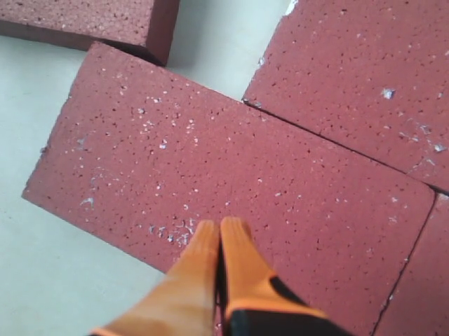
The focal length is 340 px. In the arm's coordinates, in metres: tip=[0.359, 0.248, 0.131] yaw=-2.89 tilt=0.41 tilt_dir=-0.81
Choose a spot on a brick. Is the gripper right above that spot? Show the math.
Brick: pixel (150, 154)
Going straight down, the gripper lands at: (251, 204)
Gap right in the image ≈ -0.067 m
Gap up in the image ≈ 0.030 m
Image right, in the arm's axes = (cos(yaw), sin(yaw)) = (cos(-2.89), sin(-2.89)) = (-0.969, -0.249)
Image up, in the arm's axes = (-sin(yaw), cos(yaw)) = (0.249, -0.969)
Move = gap right * image right + gap up * image up = -0.067 * (-0.969, -0.249) + 0.030 * (0.249, -0.969) = (0.072, -0.012) m
New position = tip + move = (0.359, 0.248) + (0.072, -0.012) = (0.431, 0.236) m
Length of the move = sqrt(0.072^2 + (-0.012)^2) = 0.073 m
Lined up (within 0.02 m)? 0.073 >= 0.02, so no
